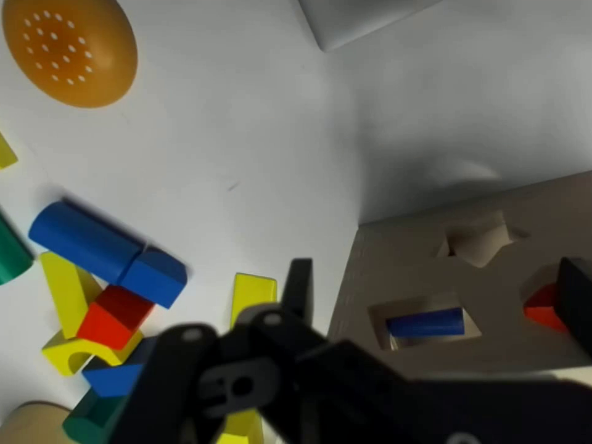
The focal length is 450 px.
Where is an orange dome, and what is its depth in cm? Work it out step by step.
Position in the image: (68, 36)
Opposite edges: (12, 53), (137, 53)
Apparent size = 137 - 12 = 125 px
Physical size ≈ 6.4 cm
Distance from the camera = focal length · physical size / apparent size = 450 · 6.4 / 125 = 23.0 cm
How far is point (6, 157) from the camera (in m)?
0.275
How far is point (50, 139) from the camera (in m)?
0.270
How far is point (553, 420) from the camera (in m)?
0.084
